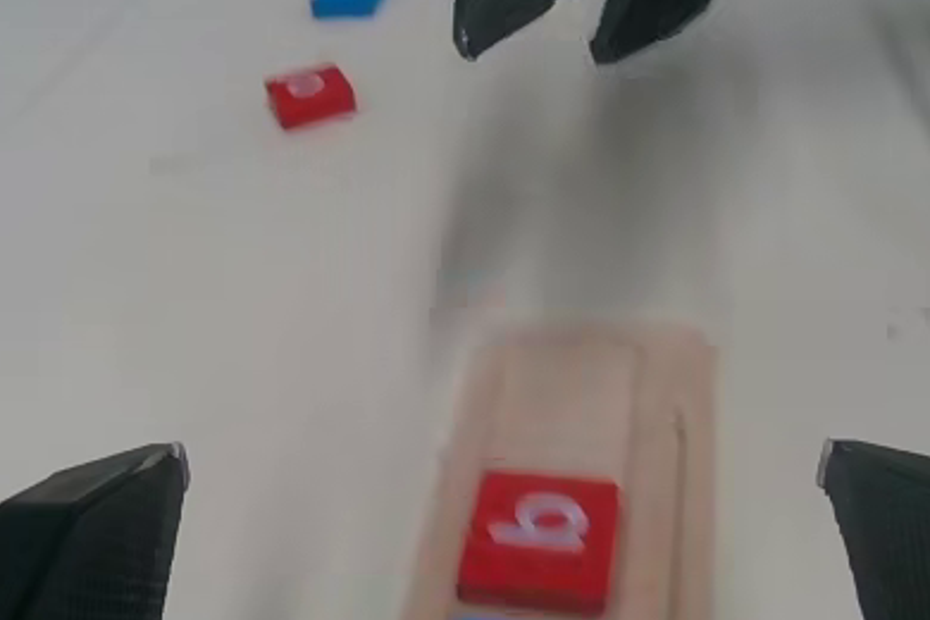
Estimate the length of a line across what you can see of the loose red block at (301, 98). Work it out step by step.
Real size ≈ 3.1 cm
Endpoints: (269, 106), (351, 87)
Apparent size = √((351 − 269)² + (106 − 87)²) = 84 px
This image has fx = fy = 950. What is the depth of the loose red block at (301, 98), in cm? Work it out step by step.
Depth = focal length × real size / apparent size = 950 × 3.1 / 84 = 35.1 cm
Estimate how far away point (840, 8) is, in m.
0.369
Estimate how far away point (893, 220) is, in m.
0.275
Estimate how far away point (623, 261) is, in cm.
27.3
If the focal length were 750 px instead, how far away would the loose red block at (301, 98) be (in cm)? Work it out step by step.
Depth = focal length × real size / apparent size = 750 × 3.1 / 84 = 27.7 cm
